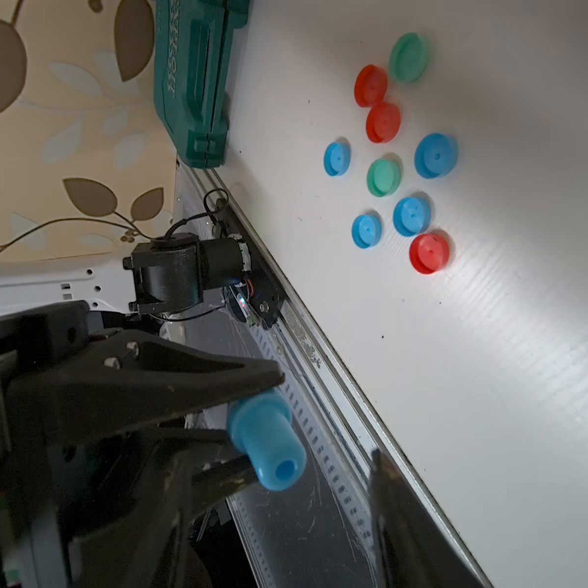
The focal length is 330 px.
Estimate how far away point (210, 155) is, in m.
0.446
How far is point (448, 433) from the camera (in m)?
0.238
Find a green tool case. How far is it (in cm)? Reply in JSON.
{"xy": [197, 25], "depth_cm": 36.8}
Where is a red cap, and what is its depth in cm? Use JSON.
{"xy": [370, 80], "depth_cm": 23.8}
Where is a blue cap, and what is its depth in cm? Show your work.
Pixel: (435, 154)
Edges: (414, 155), (457, 155)
Span in pixels = 457 − 414 = 43 px
Real span ≈ 2.6 cm
Depth = focal length × real span ÷ span in pixels = 330 × 2.6 ÷ 43 = 20.0 cm
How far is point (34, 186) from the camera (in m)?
0.564
